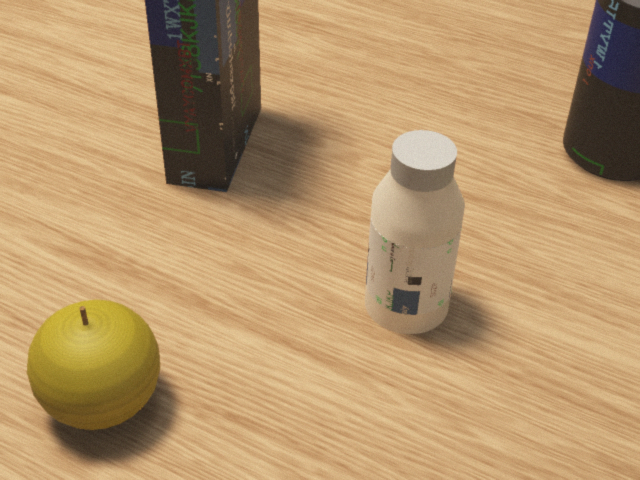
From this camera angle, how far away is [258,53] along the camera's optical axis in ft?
1.991

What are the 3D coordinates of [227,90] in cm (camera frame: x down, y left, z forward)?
(-8.5, 5.2, 54.0)

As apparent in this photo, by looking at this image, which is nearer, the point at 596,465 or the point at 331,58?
the point at 596,465

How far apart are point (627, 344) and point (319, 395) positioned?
0.536ft

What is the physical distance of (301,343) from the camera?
490 mm

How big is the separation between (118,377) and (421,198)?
0.159 m

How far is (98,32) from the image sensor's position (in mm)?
707

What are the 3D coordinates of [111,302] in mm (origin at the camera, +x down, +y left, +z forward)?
(29, 97, 442)

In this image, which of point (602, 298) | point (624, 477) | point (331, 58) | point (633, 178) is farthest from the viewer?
point (331, 58)

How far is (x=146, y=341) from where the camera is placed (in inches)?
17.02

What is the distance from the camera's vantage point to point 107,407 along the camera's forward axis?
0.420 m

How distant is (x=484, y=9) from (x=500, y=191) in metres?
0.221

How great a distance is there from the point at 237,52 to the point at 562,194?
213mm

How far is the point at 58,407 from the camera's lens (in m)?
0.419

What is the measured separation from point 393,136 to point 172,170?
0.482ft

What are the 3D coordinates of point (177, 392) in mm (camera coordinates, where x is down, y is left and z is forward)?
(74, 70, 466)

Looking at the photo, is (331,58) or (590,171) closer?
(590,171)

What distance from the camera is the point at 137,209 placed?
56.4 cm

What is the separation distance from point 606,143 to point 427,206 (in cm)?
18.3

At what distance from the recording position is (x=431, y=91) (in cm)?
65.9

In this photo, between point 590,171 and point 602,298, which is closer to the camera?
point 602,298

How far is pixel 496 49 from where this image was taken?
701 mm

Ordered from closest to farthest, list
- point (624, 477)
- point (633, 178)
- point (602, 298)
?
1. point (624, 477)
2. point (602, 298)
3. point (633, 178)
